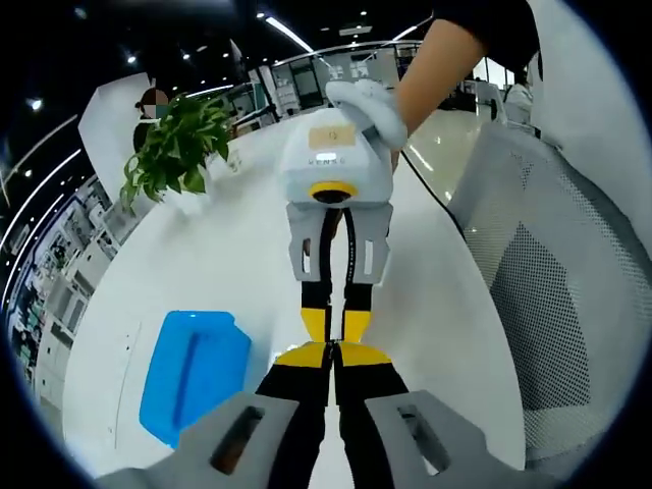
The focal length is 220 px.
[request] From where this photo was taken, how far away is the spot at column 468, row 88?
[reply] 132.7in.
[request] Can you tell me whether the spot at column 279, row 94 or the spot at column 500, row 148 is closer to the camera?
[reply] Looks like the spot at column 500, row 148.
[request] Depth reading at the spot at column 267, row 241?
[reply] 14.1in from the camera.
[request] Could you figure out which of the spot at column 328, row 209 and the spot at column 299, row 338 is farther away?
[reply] Farther: the spot at column 299, row 338
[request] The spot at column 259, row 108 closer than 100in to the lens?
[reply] yes
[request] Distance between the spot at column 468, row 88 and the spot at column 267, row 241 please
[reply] Roughly 235.8in in a straight line.
